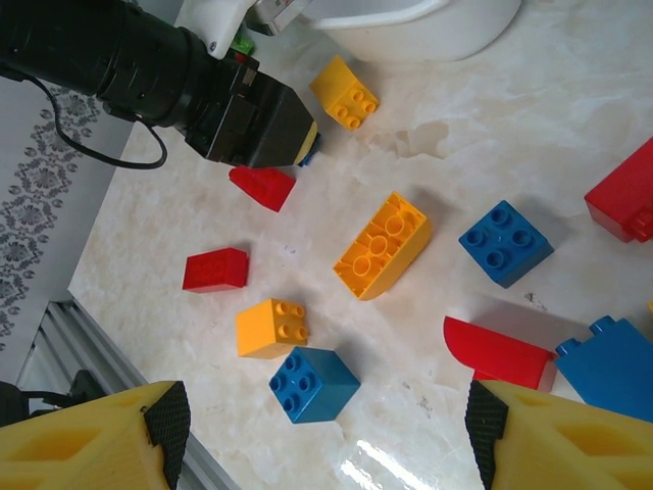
To stop the blue square brick at (504, 244) from being pushed sideways into the orange lego at (398, 234), which side of the blue square brick at (504, 244) should a stopper go on, right or left, as the camera sees it?
Left

In which direction, right or left, would the blue square brick at (504, 244) travel across the frame if it were taken away from the middle?
Right

If grasping right here misses the orange lego at (398, 234), was the gripper too far to the left or right in the camera view?
Left

